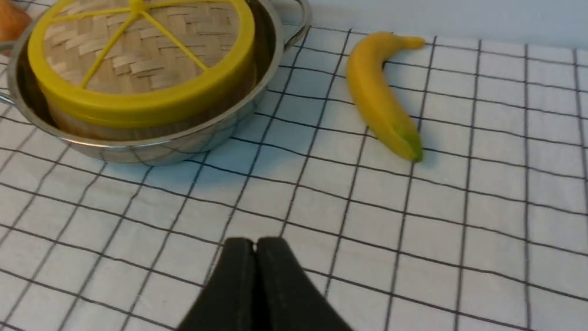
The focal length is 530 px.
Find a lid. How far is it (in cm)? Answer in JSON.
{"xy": [140, 43], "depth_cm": 49.2}
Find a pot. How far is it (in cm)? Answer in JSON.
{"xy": [161, 151], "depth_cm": 47.8}
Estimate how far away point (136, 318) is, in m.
0.43
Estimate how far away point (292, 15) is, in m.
0.66
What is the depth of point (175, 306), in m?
0.43
